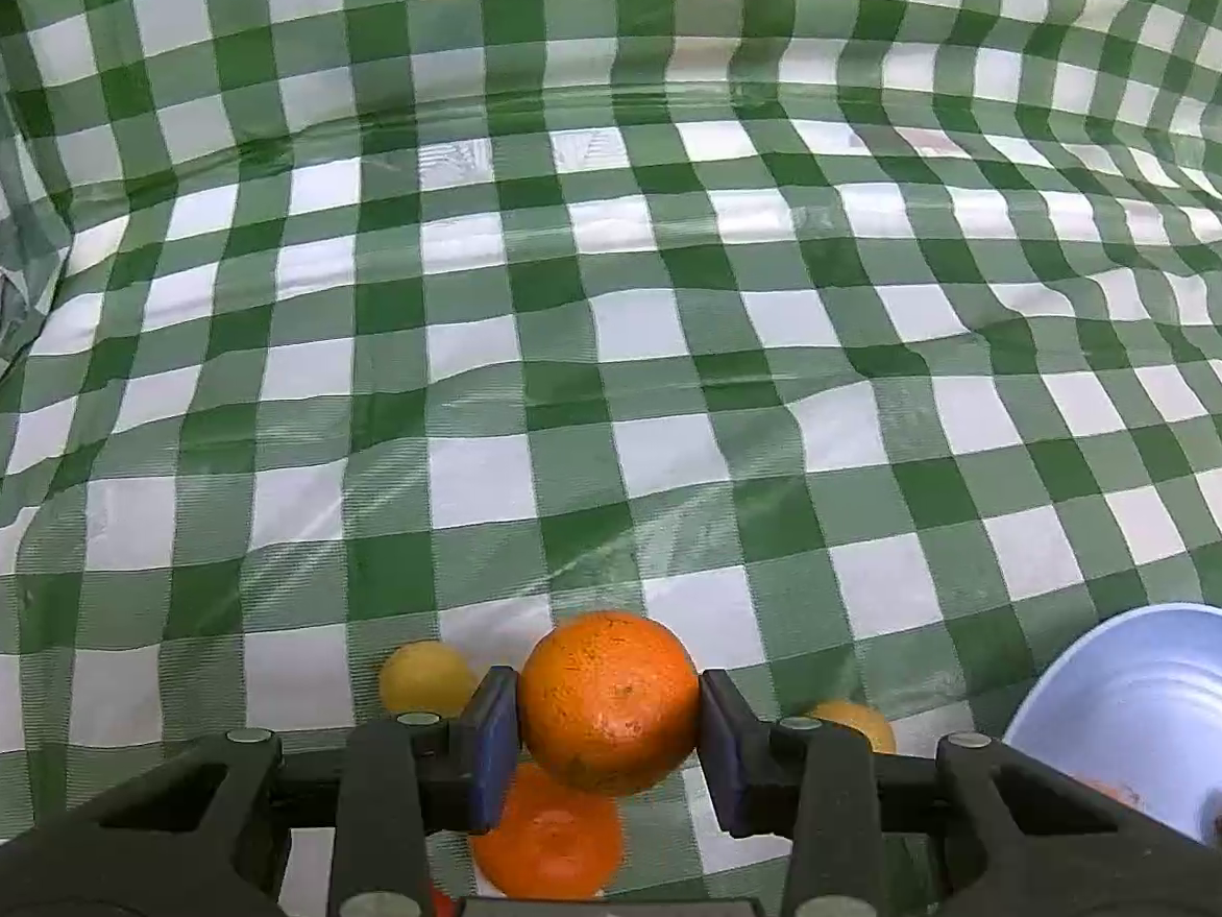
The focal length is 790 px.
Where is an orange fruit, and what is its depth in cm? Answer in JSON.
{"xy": [608, 690], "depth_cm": 13.4}
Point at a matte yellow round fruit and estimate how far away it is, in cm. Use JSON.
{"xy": [428, 676], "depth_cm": 20.0}
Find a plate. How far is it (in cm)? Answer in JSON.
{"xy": [1146, 699], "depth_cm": 20.7}
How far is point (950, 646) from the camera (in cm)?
22.4
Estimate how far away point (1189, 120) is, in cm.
37.8
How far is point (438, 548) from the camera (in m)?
0.225
